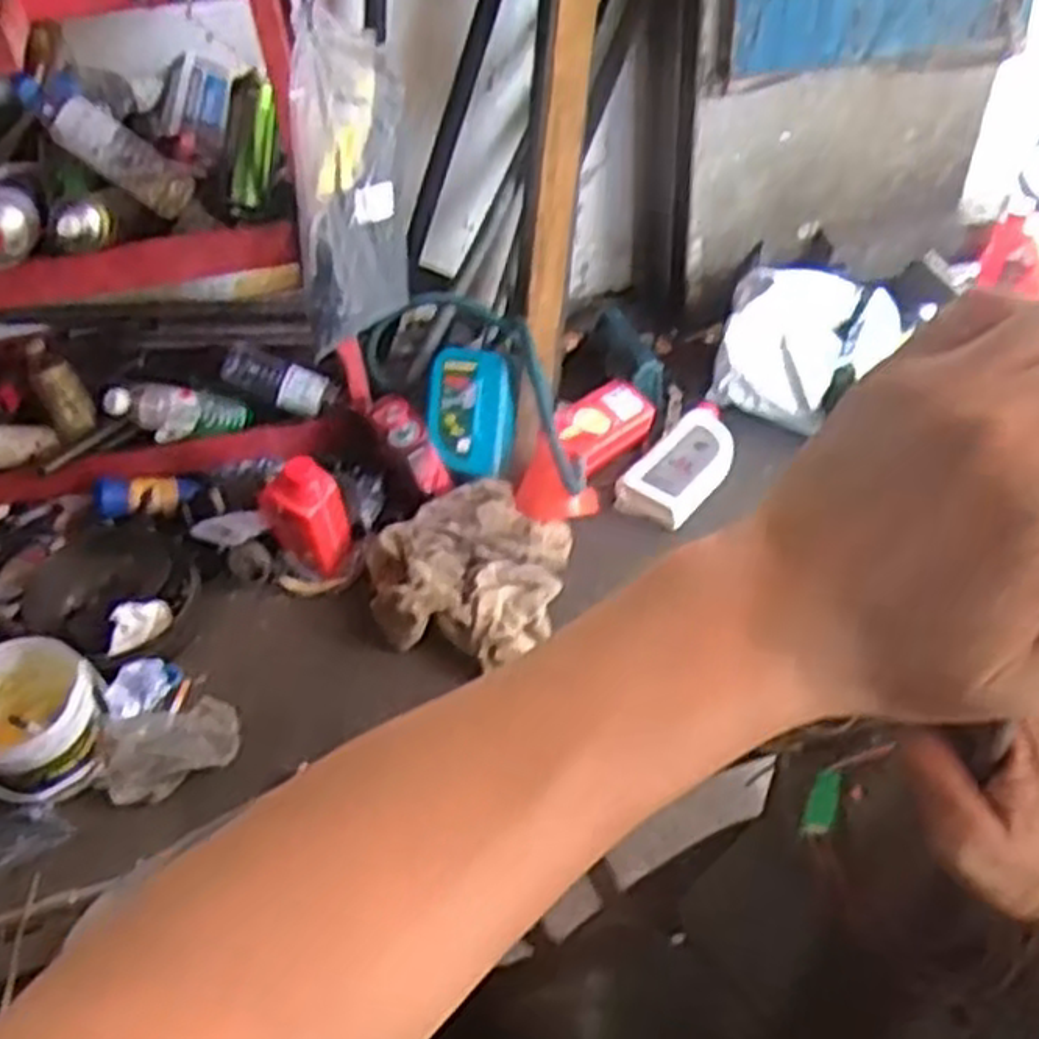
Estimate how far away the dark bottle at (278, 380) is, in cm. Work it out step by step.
Edge pixels: (223, 358), (334, 401)
True size ~ 18.1 cm
Size in the image = sqrt((334 - 223)**2 + (401 - 358)**2) = 119 px
Focal length ~ 1020 px
Distance from the camera = focal length * true size / size in the image = 1020 * 18.1 / 119 = 155.1 cm
